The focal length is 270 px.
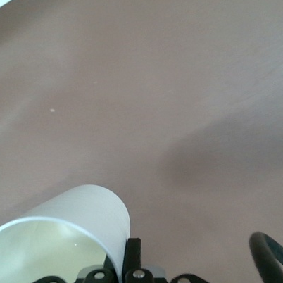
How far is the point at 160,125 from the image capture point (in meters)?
0.314

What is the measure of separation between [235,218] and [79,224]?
231 millimetres

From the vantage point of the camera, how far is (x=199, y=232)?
30.8cm

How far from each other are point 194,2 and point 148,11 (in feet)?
0.166

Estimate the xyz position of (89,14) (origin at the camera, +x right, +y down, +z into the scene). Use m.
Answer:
(-0.061, -0.149, 0.326)

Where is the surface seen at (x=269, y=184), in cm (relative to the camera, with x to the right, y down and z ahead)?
(14.0, 4.7, 29.3)

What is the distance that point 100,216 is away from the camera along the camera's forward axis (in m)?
0.139

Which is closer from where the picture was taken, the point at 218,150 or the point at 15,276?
the point at 15,276

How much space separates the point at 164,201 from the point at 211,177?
6.1cm

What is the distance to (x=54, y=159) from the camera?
340 mm

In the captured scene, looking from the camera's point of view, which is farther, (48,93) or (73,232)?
(48,93)

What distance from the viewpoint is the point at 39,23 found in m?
0.339

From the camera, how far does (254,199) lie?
29.6cm

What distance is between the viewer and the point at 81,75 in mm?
330

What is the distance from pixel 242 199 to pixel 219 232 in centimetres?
4.6

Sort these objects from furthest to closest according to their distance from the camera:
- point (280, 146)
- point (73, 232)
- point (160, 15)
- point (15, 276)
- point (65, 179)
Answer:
point (65, 179) > point (160, 15) > point (280, 146) > point (73, 232) > point (15, 276)

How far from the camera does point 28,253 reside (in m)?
0.163
